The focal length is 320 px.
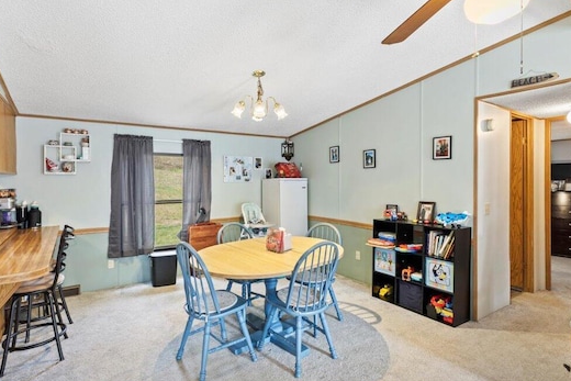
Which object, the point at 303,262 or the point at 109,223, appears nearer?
the point at 303,262

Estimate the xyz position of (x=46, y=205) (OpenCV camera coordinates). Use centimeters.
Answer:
(-287, 18, 368)

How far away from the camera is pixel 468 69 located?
328 centimetres

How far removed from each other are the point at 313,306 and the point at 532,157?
11.3 feet

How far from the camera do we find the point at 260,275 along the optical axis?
221 centimetres

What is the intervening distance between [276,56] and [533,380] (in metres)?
3.11

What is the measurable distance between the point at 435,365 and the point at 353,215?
7.54 feet

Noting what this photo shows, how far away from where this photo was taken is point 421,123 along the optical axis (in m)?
3.69

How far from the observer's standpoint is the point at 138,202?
13.6ft

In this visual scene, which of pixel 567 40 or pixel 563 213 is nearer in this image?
pixel 567 40

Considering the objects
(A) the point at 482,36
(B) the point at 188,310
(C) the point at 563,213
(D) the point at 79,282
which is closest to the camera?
(B) the point at 188,310

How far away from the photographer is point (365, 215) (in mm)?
4363

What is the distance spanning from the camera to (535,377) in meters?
2.35

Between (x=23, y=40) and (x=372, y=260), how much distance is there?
155 inches

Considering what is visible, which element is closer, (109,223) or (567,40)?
(567,40)

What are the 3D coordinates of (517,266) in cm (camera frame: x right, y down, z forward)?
(288, 94, 417)

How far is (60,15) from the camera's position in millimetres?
2023

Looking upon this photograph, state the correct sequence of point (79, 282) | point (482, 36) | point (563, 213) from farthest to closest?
1. point (563, 213)
2. point (79, 282)
3. point (482, 36)

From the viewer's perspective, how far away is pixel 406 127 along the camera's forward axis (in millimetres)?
3829

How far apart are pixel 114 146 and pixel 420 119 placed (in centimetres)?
374

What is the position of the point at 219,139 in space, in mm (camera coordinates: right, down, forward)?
(-1041, -782, 4900)

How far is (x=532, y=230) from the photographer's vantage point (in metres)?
4.08

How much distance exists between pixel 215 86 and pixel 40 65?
5.02ft
